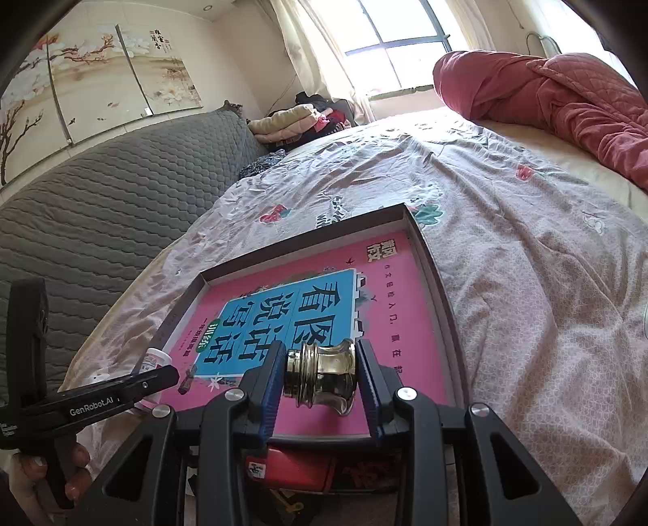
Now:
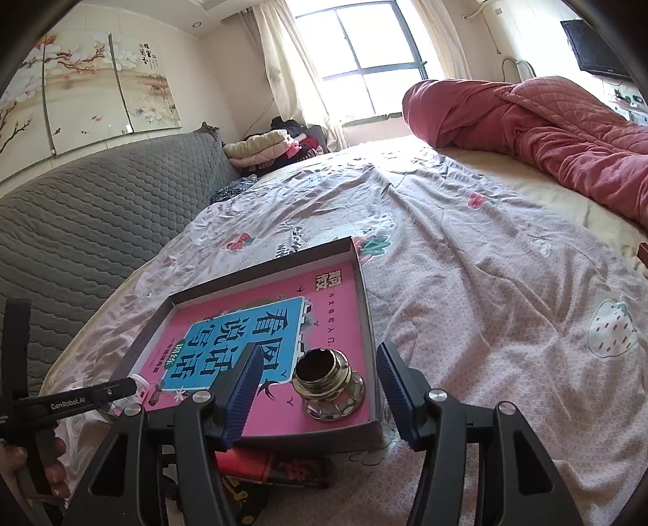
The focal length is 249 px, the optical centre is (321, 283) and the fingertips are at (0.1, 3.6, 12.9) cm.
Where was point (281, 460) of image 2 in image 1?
[345, 464]
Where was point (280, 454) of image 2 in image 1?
[343, 458]
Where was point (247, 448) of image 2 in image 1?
[304, 452]
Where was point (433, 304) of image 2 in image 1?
[500, 278]
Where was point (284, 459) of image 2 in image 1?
[349, 464]
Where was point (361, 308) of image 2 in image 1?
[423, 280]
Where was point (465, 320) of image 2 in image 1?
[537, 297]
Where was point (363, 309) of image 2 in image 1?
[426, 281]
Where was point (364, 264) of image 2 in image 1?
[418, 233]
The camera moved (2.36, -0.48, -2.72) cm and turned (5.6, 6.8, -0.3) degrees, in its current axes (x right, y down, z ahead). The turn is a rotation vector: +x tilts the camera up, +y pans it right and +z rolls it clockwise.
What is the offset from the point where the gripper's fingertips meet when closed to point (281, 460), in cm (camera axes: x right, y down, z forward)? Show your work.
Same point in image 1: (345, 464)
Lens distortion: significant, but it mostly cancels in the depth
Without the rotation = (345, 464) rotated by (-5.6, -6.8, 0.3) degrees = (315, 503)
Disparity in y = 503 - 460 = 43 px
Pixels from centre = 503 - 283 = 220 px
Depth = (focal length * move down - pixels from centre * move ahead) / disparity = (249 * (-0.48) - 220 * (-2.72)) / 43 = (-119.52 - (-598.4)) / 43 = 478.88 / 43 = 11.1 cm
Right of the camera ≈ -2.2 cm
Down from the camera ≈ 9.8 cm
Offset = (right, down, depth) - fingertips = (-2.2, 9.8, 11.1) - (0.1, 3.6, 12.9) = (-2.3, 6.2, -1.8) cm
Would the fingertips close on that exact spot? no
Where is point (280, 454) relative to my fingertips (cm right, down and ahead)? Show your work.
Same point in image 1: (343, 458)
Lens distortion: too large to triangulate
Estimated depth ≈ 12.0 cm
Right of the camera ≈ -2.5 cm
Down from the camera ≈ 10.1 cm
Offset = (right, down, depth) - fingertips = (-2.5, 10.1, 12.0) - (0.1, 3.6, 12.9) = (-2.6, 6.5, -0.9) cm
Would the fingertips close on that exact spot? no
